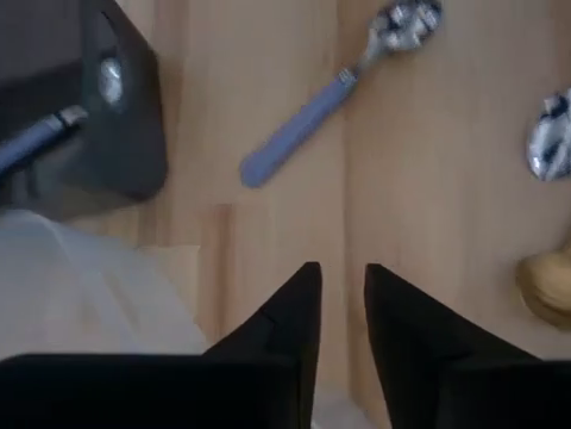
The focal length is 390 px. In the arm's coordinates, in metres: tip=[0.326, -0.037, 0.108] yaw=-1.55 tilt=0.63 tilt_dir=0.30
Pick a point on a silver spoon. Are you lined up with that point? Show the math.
Silver spoon: pixel (407, 22)
Where the gripper would land if it went straight down: (373, 302)
Error right in the picture: about 0.029 m
Error up in the picture: about 0.166 m
Picture right, in the arm's axes = (cos(yaw), sin(yaw)) = (cos(-1.55), sin(-1.55)) = (0.021, -1.000)
Picture up, in the arm's axes = (-sin(yaw), cos(yaw)) = (1.000, 0.021)
Move = error right * picture right + error up * picture up = 0.029 * (0.021, -1.000) + 0.166 * (1.000, 0.021) = (0.167, -0.026) m
Goal = tip + move = (0.326, -0.037) + (0.167, -0.026) = (0.493, -0.063) m
Distance to move = sqrt(0.167^2 + (-0.026)^2) = 0.169 m
Lined up (within 0.02 m)? 0.169 >= 0.02, so no
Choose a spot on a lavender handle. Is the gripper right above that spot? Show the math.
Lavender handle: pixel (261, 165)
Where the gripper would land if it went straight down: (373, 302)
Error right in the picture: about -0.064 m
Error up in the picture: about 0.084 m
Picture right, in the arm's axes = (cos(yaw), sin(yaw)) = (cos(-1.55), sin(-1.55)) = (0.021, -1.000)
Picture up, in the arm's axes = (-sin(yaw), cos(yaw)) = (1.000, 0.021)
Move = error right * picture right + error up * picture up = -0.064 * (0.021, -1.000) + 0.084 * (1.000, 0.021) = (0.083, 0.066) m
Goal = tip + move = (0.326, -0.037) + (0.083, 0.066) = (0.409, 0.029) m
Distance to move = sqrt(0.083^2 + 0.066^2) = 0.106 m
Lined up (within 0.02 m)? 0.106 >= 0.02, so no
